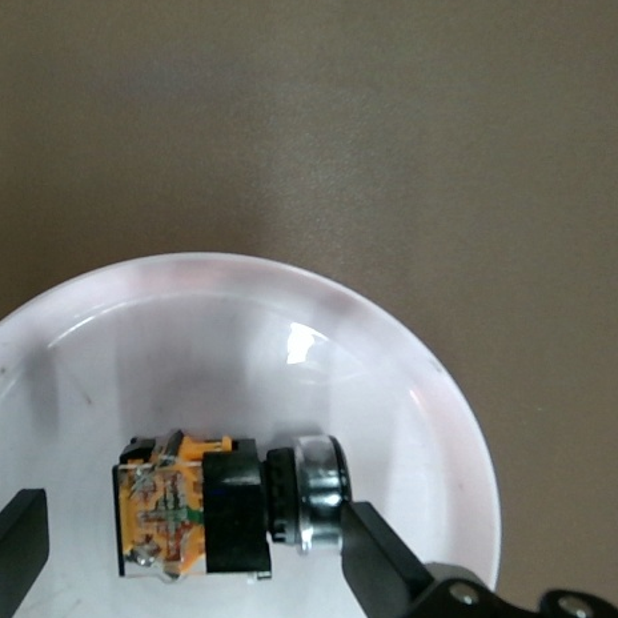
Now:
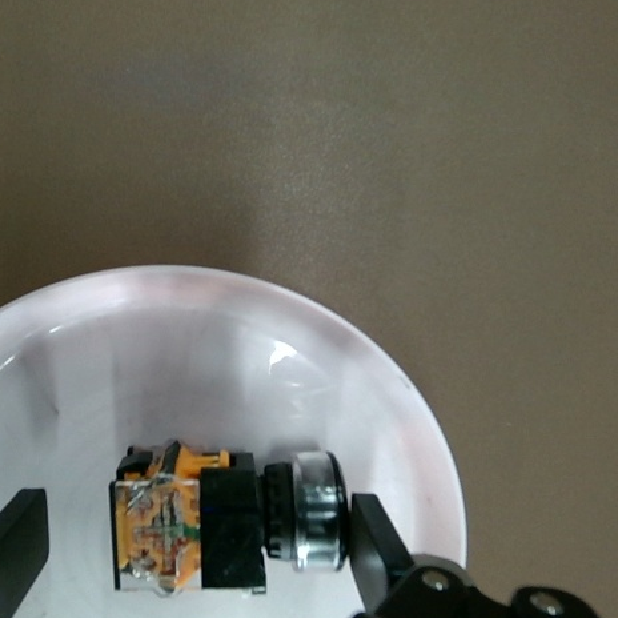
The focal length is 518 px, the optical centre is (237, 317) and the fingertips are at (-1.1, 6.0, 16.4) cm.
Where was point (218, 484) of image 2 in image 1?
[221, 467]
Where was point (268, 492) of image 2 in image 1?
[271, 474]
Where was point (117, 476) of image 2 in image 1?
[121, 461]
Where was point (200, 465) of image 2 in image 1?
[202, 450]
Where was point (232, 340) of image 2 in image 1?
[249, 325]
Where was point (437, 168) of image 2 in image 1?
[464, 152]
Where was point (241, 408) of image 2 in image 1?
[251, 393]
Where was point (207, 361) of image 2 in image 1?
[221, 348]
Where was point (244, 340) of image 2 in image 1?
[260, 325]
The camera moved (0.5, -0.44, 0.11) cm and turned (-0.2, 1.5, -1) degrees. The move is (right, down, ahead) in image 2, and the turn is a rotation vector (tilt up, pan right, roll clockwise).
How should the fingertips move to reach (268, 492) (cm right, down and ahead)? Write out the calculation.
Same point in image 1: (271, 474)
Lens distortion: too large to triangulate
Depth by eye ≈ 14.7 cm
Right of the camera = (x - centre x) * depth / focal length = (268 - 237) * 14.7 / 518 = 0.9 cm
Down from the camera = (y - centre y) * depth / focal length = (492 - 317) * 14.7 / 518 = 5.0 cm
Offset = (right, down, depth) - fingertips = (0.9, 5.0, 14.7) - (-1.1, 6.0, 16.4) = (2.0, -1.0, -1.7) cm
Between the fingers? maybe
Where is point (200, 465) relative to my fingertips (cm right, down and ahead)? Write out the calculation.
Same point in image 1: (202, 450)
Lens distortion: small
With the camera's turn undone = (202, 450) rotated by (0.2, -1.5, 1) degrees = (186, 448)
Disparity in y = 448 - 465 = -17 px
Pixels from centre = 448 - 317 = 131 px
Depth = (focal length * move down - pixels from centre * move ahead) / disparity = (518 * (-0.44) - 131 * 0.11) / (-17) = (-227.92 - 14.41) / (-17) = -242.33 / (-17) = 14.3 cm
Right of the camera = (x - centre x) * depth / focal length = (200 - 237) * 14.3 / 518 = -1.0 cm
Down from the camera = (y - centre y) * depth / focal length = (465 - 317) * 14.3 / 518 = 4.1 cm
Offset = (right, down, depth) - fingertips = (-1.0, 4.1, 14.3) - (-1.1, 6.0, 16.4) = (0.1, -1.9, -2.1) cm
Between the fingers? no
